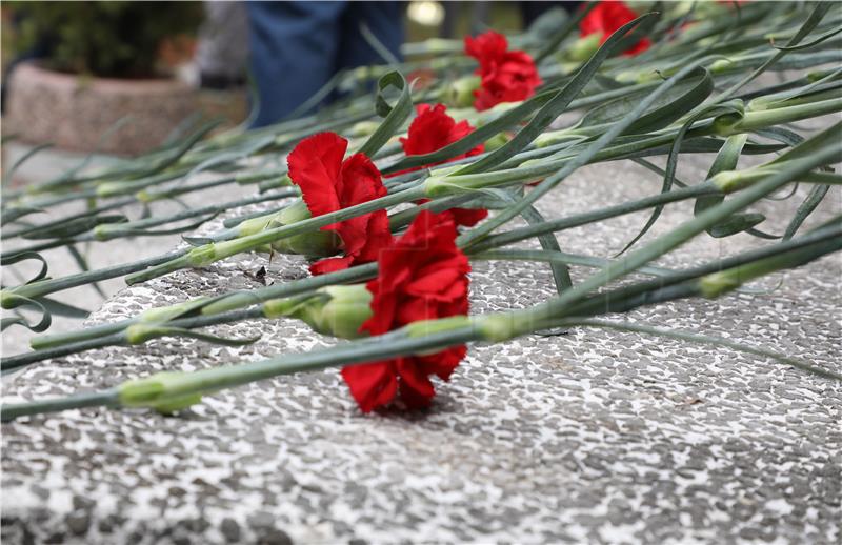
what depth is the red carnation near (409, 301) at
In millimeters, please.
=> Close to 502 millimeters.
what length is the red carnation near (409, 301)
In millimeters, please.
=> 67 millimeters or so.
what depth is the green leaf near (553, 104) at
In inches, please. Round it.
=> About 23 inches.
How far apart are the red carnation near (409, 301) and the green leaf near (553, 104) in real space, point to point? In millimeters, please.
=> Straight line: 128 millimeters.
